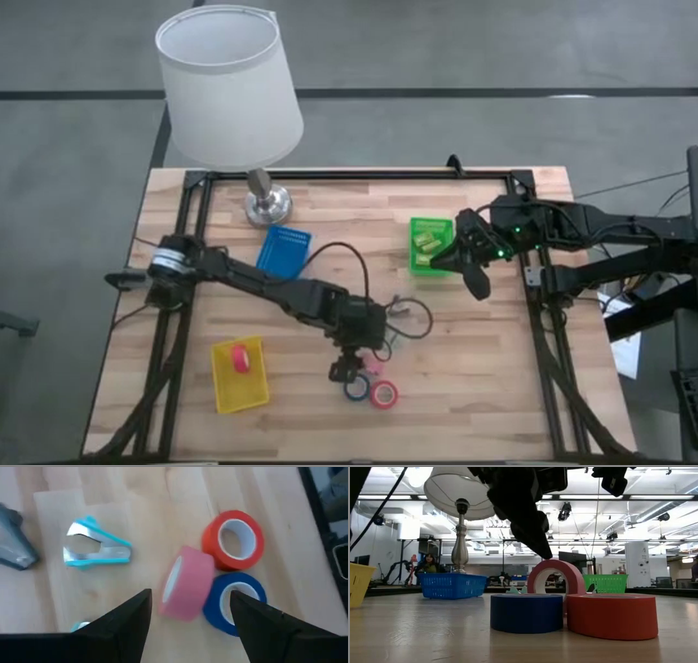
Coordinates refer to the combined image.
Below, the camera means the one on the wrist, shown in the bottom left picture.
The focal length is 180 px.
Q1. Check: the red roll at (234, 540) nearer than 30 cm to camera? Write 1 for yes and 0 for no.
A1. 1

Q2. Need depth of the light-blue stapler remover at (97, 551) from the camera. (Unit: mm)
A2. ~173 mm

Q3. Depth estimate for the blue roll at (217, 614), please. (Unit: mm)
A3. ~157 mm

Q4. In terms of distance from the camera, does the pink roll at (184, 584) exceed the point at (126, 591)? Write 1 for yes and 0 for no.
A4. 0

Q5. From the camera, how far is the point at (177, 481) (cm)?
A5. ~20.3 cm

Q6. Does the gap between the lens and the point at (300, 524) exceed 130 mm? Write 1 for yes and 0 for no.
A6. 1

